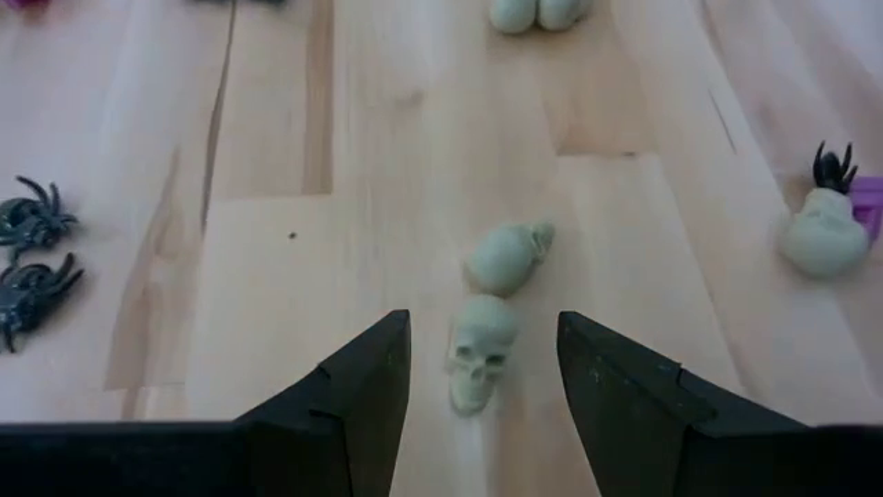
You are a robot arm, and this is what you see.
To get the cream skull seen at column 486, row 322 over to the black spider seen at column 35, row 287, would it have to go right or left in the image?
Left.

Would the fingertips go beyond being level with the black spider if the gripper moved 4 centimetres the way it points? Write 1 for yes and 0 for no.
1

